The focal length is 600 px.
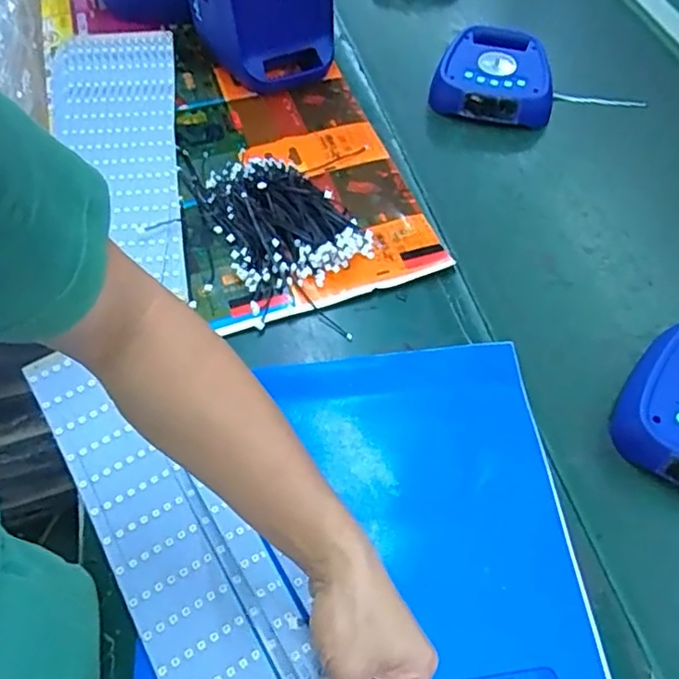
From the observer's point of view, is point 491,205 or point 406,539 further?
point 491,205

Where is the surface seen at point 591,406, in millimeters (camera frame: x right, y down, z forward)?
(242, 64, 559)

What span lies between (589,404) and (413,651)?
310 millimetres

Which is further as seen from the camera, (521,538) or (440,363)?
(440,363)

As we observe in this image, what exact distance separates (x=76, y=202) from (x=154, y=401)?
12.9 cm

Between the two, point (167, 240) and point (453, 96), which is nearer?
point (167, 240)

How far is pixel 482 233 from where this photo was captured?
0.70 metres

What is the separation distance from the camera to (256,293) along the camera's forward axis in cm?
62.7

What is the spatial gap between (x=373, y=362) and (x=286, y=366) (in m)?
0.08

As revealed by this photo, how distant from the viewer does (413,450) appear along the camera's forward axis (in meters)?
0.54

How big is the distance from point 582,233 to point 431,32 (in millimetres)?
400

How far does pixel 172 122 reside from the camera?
0.75 metres

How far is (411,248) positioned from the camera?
65.4 cm

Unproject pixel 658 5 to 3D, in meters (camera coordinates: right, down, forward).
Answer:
(0.481, -0.504, 0.881)

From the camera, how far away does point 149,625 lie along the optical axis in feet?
1.52

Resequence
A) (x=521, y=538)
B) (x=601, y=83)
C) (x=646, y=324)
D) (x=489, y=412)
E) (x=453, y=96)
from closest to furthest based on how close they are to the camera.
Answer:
(x=521, y=538) < (x=489, y=412) < (x=646, y=324) < (x=453, y=96) < (x=601, y=83)

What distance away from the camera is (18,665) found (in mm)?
353

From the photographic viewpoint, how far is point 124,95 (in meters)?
0.77

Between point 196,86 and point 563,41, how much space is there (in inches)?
22.23

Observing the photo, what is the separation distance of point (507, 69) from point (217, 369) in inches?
23.94

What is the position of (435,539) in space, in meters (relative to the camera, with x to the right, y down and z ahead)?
(0.081, 0.167, 0.496)

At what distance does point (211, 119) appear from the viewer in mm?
777

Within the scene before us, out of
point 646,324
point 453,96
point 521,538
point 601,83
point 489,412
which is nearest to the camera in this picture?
point 521,538
